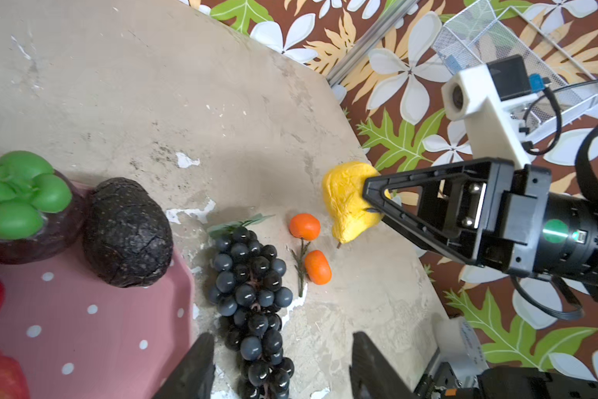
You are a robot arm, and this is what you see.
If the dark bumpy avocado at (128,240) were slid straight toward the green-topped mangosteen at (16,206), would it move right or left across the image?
left

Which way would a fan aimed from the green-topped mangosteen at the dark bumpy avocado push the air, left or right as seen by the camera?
right

